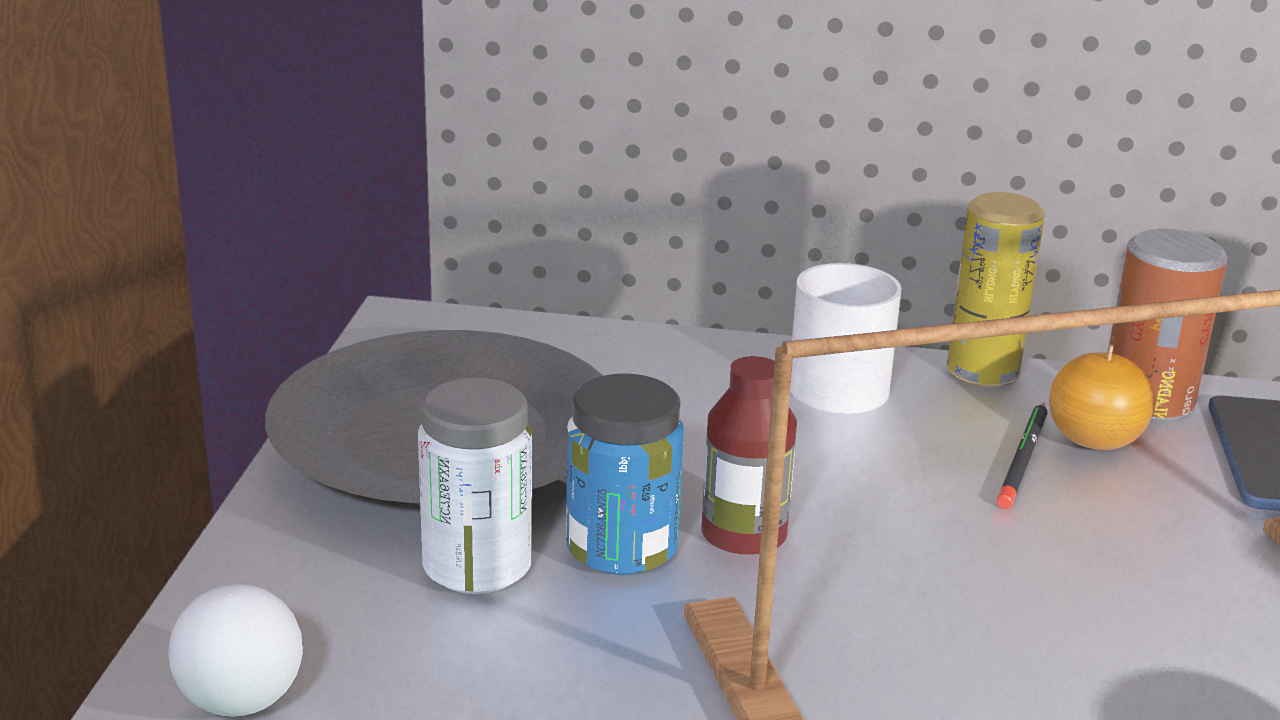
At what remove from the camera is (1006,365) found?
1177 mm

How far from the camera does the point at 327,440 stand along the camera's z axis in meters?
1.08

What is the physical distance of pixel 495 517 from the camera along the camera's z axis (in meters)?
0.92

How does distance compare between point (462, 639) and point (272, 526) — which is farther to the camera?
point (272, 526)

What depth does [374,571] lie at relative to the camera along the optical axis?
37.84 inches

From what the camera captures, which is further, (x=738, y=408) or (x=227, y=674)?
(x=738, y=408)

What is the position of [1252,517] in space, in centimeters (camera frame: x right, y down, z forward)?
(39.0, 10.0, 104.3)

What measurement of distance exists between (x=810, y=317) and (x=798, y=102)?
1.094 ft

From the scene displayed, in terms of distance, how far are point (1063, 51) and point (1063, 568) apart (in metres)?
0.53

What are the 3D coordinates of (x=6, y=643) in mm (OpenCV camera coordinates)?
(-418, 187, 1081)

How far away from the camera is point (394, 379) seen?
1155 mm

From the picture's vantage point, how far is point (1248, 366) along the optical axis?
4.753 ft

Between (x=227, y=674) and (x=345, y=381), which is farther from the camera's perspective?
(x=345, y=381)

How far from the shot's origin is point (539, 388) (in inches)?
45.15

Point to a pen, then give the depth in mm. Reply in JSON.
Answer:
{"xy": [1022, 457], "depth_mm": 1081}

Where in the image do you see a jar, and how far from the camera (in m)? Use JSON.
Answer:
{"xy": [624, 473], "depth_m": 0.926}

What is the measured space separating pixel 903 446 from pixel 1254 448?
0.24 m

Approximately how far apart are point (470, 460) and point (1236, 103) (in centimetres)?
78.2

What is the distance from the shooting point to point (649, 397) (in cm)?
94.2
